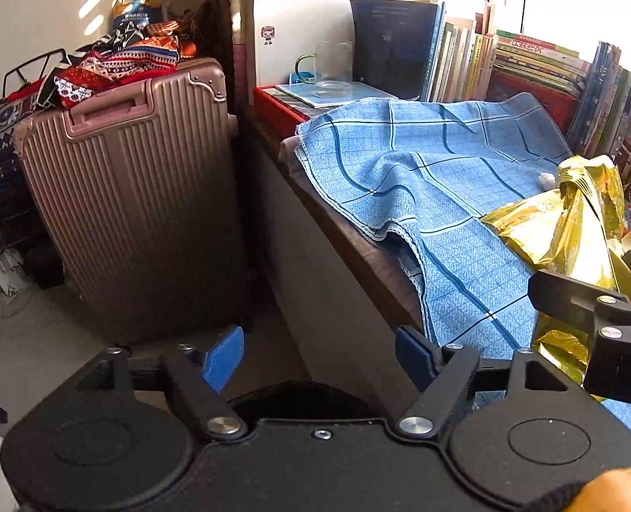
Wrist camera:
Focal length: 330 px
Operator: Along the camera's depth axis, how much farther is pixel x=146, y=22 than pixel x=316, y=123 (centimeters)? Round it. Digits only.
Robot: 45
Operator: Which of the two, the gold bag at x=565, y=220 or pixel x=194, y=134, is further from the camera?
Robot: pixel x=194, y=134
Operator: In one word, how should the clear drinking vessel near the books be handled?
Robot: Gently
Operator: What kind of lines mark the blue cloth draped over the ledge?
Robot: Dark and white crossing lines
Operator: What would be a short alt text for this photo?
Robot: Gripper beside luggage and a cluttered ledge
